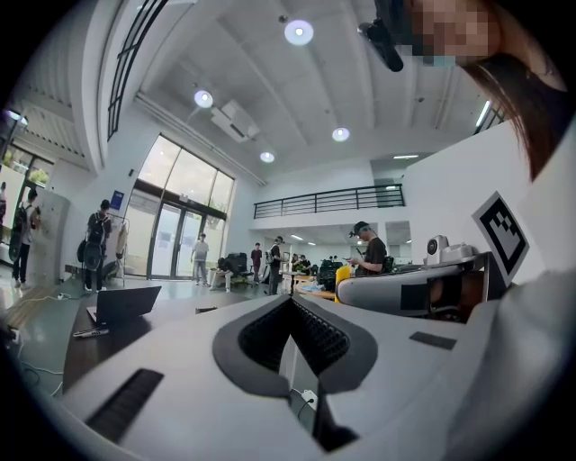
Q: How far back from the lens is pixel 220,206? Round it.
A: 521 centimetres
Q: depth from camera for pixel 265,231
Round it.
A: 634 centimetres
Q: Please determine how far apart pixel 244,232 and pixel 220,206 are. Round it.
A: 152 centimetres
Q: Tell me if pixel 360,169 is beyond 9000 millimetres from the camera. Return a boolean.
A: false
